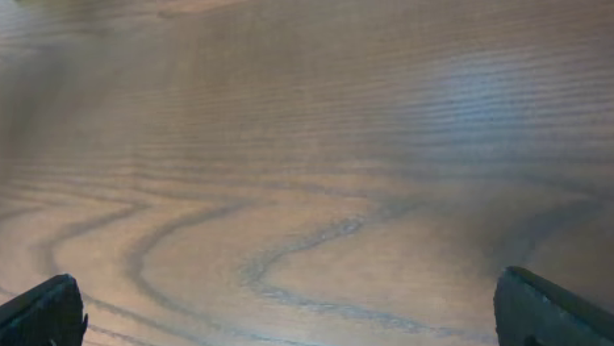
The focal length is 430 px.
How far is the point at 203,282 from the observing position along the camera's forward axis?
27.1cm

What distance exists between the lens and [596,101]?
0.733 ft

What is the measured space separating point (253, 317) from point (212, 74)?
18.8cm

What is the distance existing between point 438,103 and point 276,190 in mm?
112

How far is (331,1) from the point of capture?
1.027ft

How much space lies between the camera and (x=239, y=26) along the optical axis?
1.118ft

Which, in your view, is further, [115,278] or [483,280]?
[115,278]

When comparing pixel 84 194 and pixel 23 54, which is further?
pixel 23 54

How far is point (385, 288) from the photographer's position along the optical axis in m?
0.230

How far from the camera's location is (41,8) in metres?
0.483

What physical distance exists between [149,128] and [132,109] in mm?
32

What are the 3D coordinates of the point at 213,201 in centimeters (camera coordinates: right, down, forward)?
(-6.4, 1.9, 29.0)

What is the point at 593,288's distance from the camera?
0.650ft

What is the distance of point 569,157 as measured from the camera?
21.9 cm

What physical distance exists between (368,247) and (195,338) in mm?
119

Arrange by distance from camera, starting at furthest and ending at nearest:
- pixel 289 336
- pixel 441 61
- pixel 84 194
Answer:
pixel 84 194, pixel 441 61, pixel 289 336

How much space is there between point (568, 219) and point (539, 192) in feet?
0.056

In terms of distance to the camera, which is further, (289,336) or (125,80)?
(125,80)

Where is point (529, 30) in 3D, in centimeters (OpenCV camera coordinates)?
(12.8, -8.2, 24.9)

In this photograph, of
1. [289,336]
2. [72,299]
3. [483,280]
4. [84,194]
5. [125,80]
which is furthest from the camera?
[125,80]

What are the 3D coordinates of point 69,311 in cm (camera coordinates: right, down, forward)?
(-5.1, 3.0, 8.9)

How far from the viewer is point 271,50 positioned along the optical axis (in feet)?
1.044

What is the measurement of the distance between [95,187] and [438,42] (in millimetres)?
281
